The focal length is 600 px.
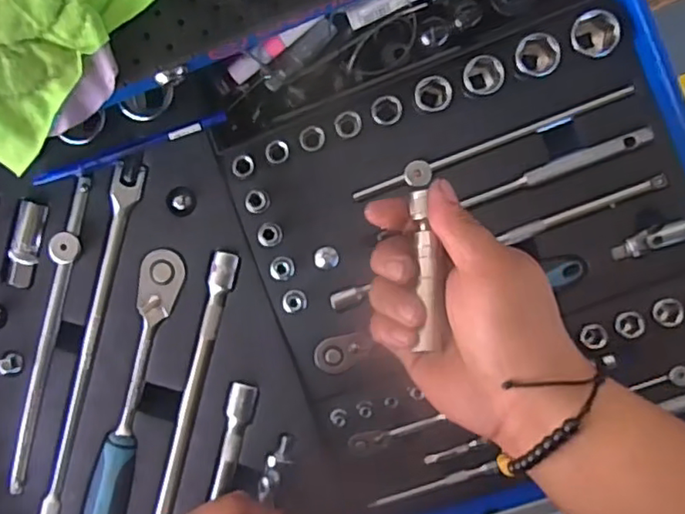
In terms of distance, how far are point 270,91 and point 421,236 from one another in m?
0.162

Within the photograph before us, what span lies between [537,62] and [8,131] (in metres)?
0.351

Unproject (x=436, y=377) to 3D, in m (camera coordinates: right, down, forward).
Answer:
(0.050, 0.067, 0.354)

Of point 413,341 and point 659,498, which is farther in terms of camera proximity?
point 413,341

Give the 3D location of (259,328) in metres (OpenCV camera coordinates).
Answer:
(-0.062, 0.052, 0.436)

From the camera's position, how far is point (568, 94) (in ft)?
1.419

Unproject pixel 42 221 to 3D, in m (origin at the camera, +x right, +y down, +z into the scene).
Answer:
(-0.227, -0.027, 0.427)

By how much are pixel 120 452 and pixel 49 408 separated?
2.57 inches

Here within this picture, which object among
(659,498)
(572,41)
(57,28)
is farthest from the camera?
(572,41)

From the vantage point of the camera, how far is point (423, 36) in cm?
41.8

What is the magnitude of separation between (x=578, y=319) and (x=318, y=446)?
197 millimetres

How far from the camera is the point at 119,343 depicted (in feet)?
1.424

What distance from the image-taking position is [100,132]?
0.417m

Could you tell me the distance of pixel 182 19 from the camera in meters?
0.346

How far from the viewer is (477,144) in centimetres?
43.5

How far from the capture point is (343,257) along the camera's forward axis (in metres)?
0.438

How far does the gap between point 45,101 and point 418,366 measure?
0.270 metres

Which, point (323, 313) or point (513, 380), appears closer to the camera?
point (513, 380)

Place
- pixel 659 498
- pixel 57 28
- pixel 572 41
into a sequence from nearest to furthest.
pixel 659 498
pixel 57 28
pixel 572 41

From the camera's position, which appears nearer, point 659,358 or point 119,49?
point 119,49

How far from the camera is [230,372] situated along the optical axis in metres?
0.436

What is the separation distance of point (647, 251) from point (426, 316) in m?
0.186

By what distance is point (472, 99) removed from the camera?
1.398ft
